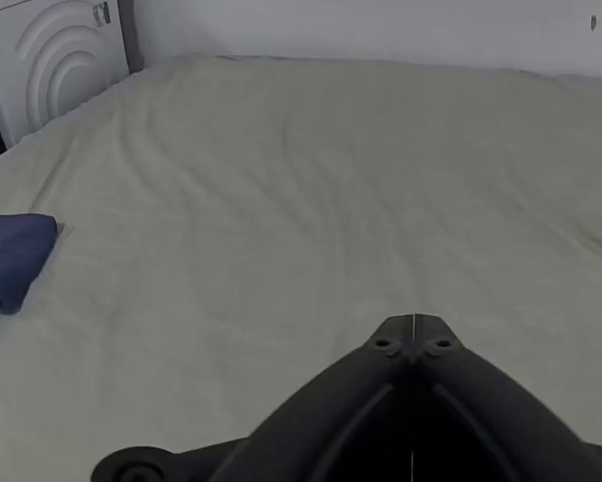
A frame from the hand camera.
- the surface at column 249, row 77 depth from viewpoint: 97.0 centimeters.
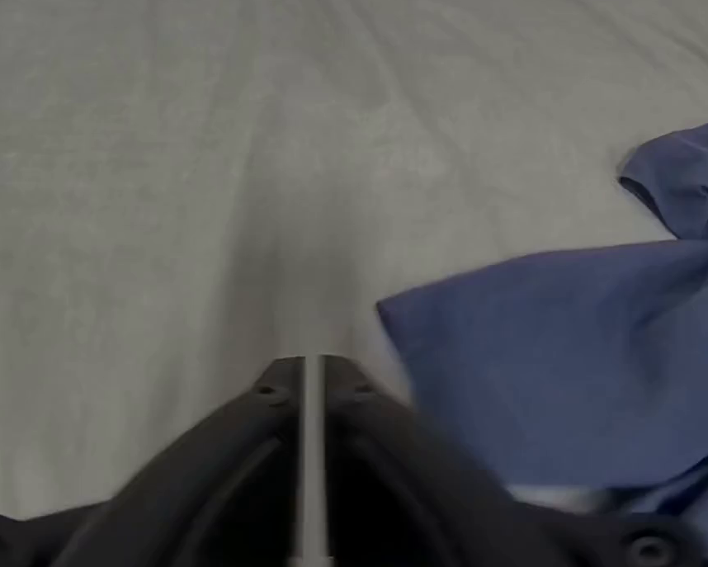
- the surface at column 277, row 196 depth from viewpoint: 19.1 centimeters.
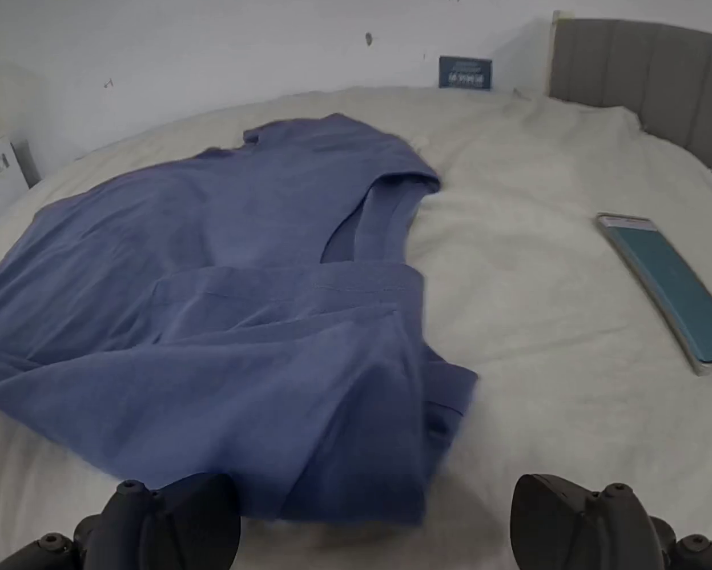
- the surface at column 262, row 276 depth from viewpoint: 18.5 centimeters.
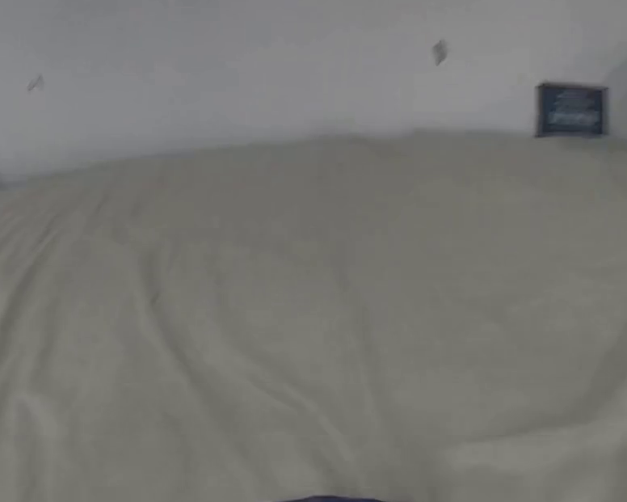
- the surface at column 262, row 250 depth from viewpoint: 53.3 centimeters.
